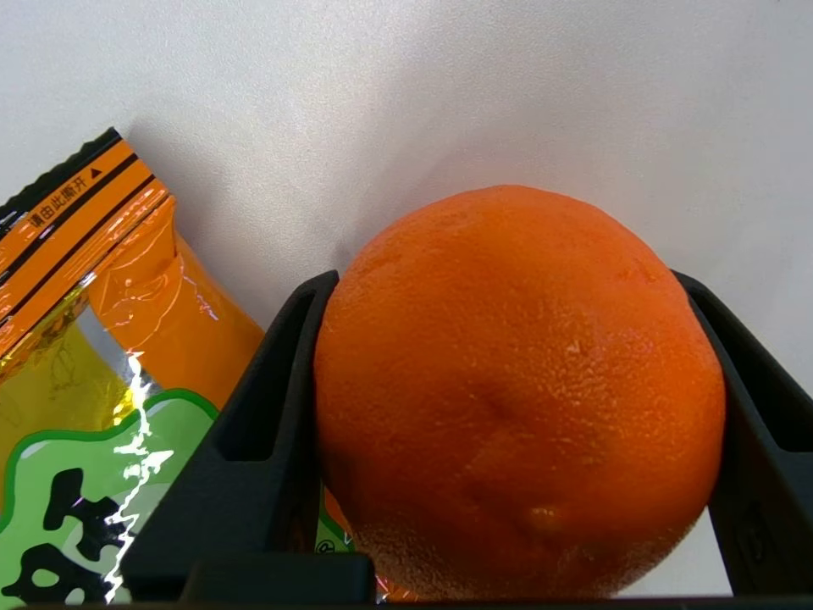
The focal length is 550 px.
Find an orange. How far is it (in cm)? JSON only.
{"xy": [518, 390], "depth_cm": 7.3}
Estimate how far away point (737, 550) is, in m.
0.083
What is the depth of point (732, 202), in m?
0.133
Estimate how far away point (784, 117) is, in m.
0.125
